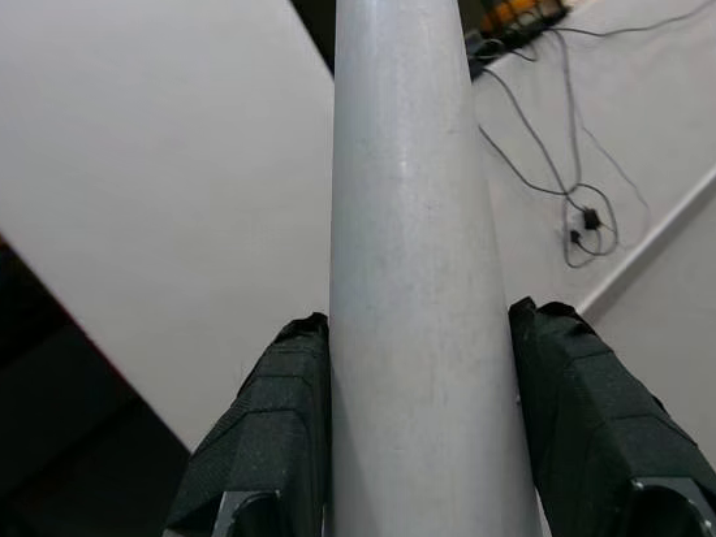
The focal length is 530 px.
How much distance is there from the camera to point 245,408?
7.0 cm

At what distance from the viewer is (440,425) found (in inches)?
3.12

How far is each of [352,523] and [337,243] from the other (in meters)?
0.046

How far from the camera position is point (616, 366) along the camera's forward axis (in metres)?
0.073

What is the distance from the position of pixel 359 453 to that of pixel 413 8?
8.6cm

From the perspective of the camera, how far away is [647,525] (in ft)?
0.195

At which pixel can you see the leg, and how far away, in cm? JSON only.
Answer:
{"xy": [415, 298], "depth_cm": 8.7}

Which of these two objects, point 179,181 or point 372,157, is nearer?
point 372,157

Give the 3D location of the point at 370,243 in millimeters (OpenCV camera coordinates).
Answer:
(2, -4, 92)

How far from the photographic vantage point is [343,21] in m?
0.113

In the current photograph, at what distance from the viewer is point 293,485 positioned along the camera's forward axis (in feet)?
0.204

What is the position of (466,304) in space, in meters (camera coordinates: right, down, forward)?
(0.018, 0.006, 0.088)

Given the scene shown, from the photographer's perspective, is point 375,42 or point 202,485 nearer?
point 202,485

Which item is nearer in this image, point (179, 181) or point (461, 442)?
point (461, 442)

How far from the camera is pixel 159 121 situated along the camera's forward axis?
0.837 meters

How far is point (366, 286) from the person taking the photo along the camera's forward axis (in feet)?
0.296

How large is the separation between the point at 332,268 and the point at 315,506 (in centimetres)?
4.0

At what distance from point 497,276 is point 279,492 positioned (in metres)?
0.054
